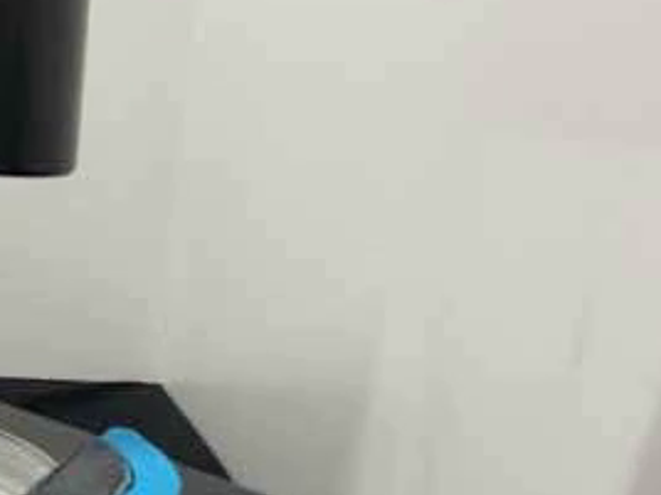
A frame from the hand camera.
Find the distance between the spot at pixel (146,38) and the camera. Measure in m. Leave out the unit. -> 0.851
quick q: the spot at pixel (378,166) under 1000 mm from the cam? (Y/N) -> Y
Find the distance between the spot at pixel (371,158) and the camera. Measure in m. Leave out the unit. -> 0.654
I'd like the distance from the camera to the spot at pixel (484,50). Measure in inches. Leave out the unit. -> 22.3
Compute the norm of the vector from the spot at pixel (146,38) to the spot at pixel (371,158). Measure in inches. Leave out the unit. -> 10.9
